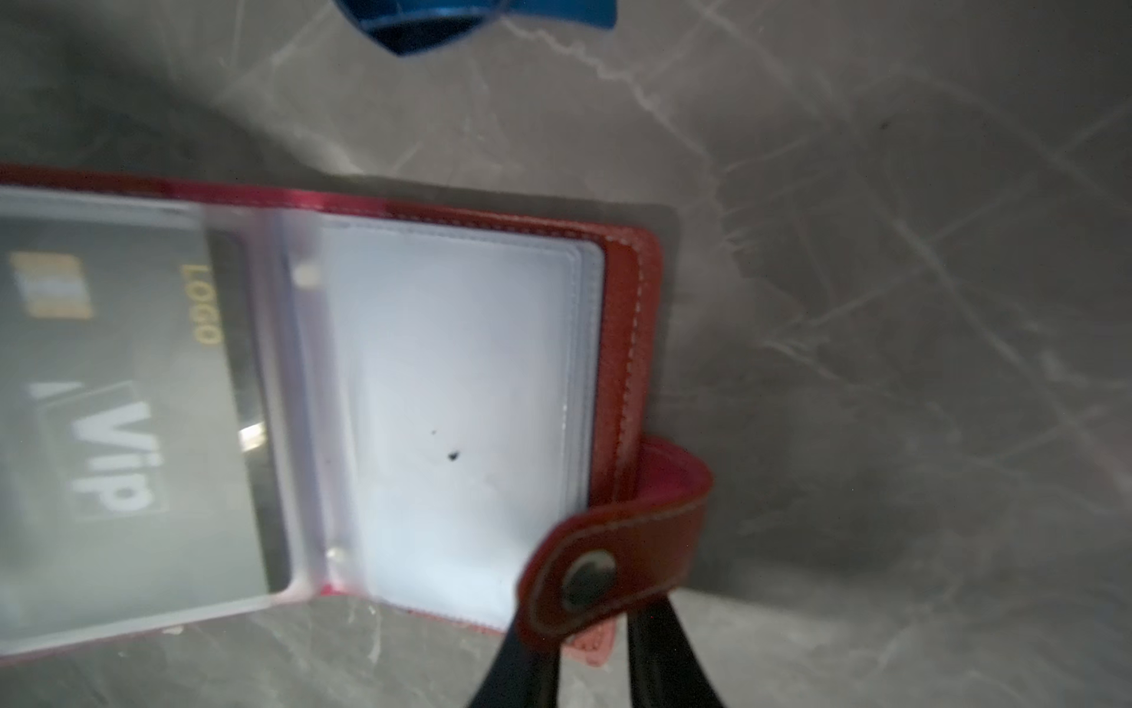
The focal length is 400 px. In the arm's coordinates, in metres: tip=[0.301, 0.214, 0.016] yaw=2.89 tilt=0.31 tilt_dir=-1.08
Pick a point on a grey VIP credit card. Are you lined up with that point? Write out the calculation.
Grey VIP credit card: pixel (143, 522)
Spot straight below the gripper: (586, 551)
Gap right in the image ~ -0.093 m
Gap up in the image ~ 0.016 m
Image right, in the arm's axes = (cos(yaw), sin(yaw)) = (cos(2.89), sin(2.89)) = (-0.969, 0.249)
Image up, in the arm's axes = (-sin(yaw), cos(yaw)) = (-0.249, -0.969)
Move = gap right * image right + gap up * image up = -0.093 * (-0.969, 0.249) + 0.016 * (-0.249, -0.969) = (0.086, -0.039) m
Goal = tip + move = (0.301, 0.214) + (0.086, -0.039) = (0.387, 0.175) m
Distance to move = sqrt(0.086**2 + (-0.039)**2) = 0.094 m
Lined up (within 0.02 m)? 0.094 >= 0.02, so no
